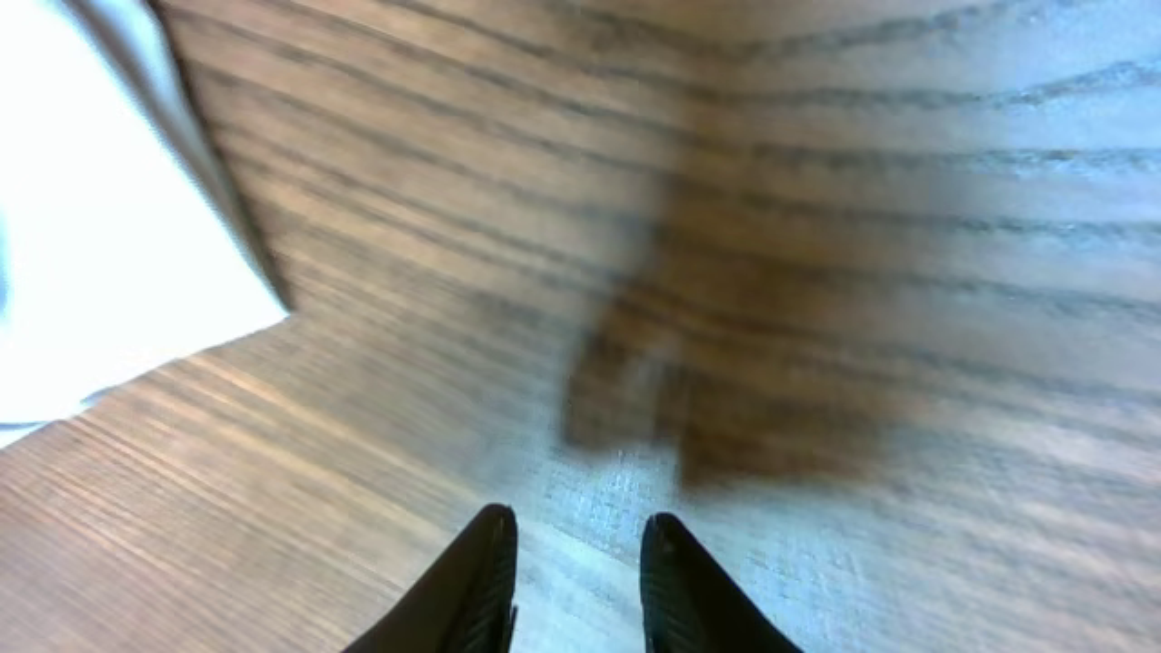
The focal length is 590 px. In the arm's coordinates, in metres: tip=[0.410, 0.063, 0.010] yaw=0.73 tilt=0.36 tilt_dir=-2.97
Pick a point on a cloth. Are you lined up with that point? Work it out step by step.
Cloth: at (135, 282)
Spot straight below the gripper: (600, 494)
Offset right in the image ~ -0.084 m
Offset up in the image ~ 0.036 m
Image right, in the arm's axes = (cos(yaw), sin(yaw)) = (cos(0.73), sin(0.73)) = (0.745, 0.667)
Image up, in the arm's axes = (-sin(yaw), cos(yaw)) = (-0.667, 0.745)
Move = offset right * image right + offset up * image up = -0.084 * (0.745, 0.667) + 0.036 * (-0.667, 0.745) = (-0.087, -0.029) m
Target = tip + move = (0.410, 0.063) + (-0.087, -0.029) = (0.323, 0.034) m
Length of the move = sqrt((-0.087)**2 + (-0.029)**2) = 0.092 m
Lined up (within 0.02 m)? 0.092 >= 0.02, so no
